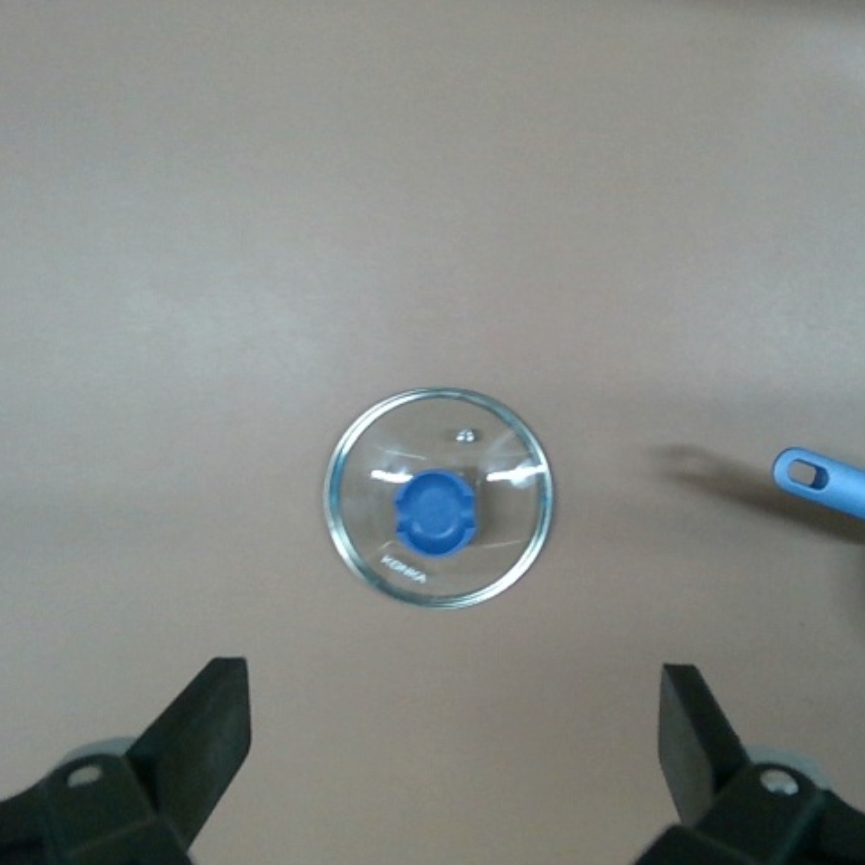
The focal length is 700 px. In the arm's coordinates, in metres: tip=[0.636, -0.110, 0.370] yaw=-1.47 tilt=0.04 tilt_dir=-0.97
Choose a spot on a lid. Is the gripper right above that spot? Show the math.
Lid: at (438, 498)
Spot straight below the gripper: (468, 498)
Offset right in the image ≈ -0.021 m
Offset up in the image ≈ 0.000 m
Image right, in the arm's axes = (cos(yaw), sin(yaw)) = (cos(-1.47), sin(-1.47)) = (0.101, -0.995)
Image up, in the arm's axes = (-sin(yaw), cos(yaw)) = (0.995, 0.101)
Move = offset right · image right + offset up · image up = -0.021 · (0.101, -0.995) + 0.000 · (0.995, 0.101) = (-0.002, 0.021) m
Target = tip + move = (0.636, -0.110) + (-0.002, 0.021) = (0.634, -0.089) m
Distance to move = √((-0.002)² + 0.021²) = 0.021 m
Lined up (within 0.02 m)? 0.021 ≥ 0.02, so no
